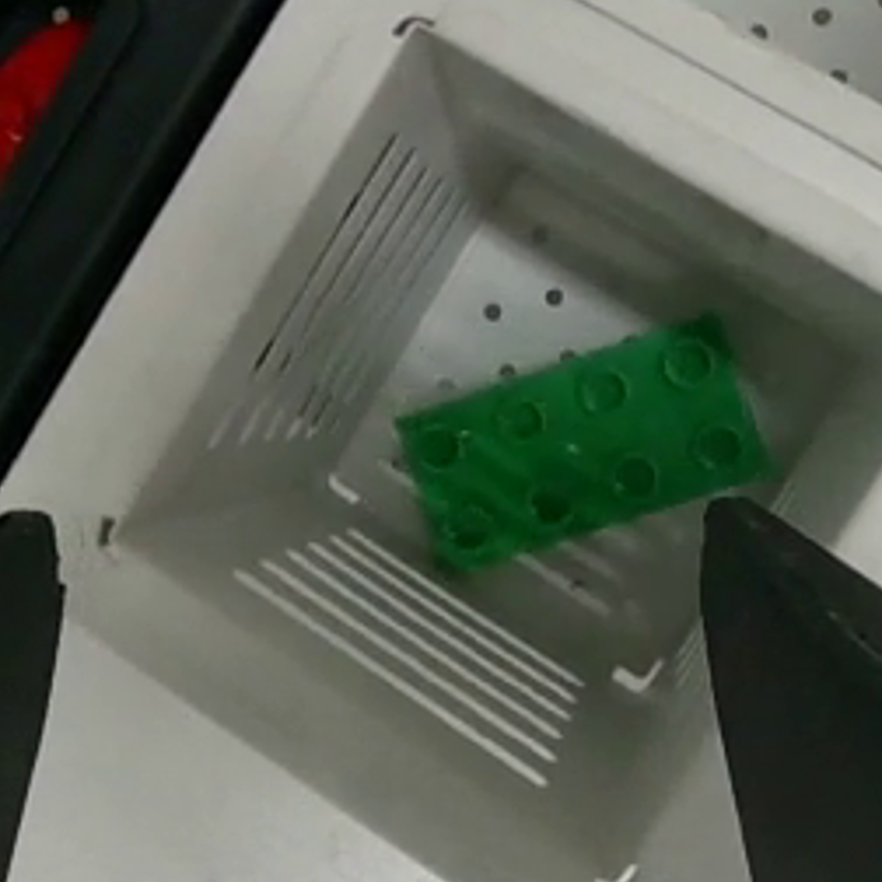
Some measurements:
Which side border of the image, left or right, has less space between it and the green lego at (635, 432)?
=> right
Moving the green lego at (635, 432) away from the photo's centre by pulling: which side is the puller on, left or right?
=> right
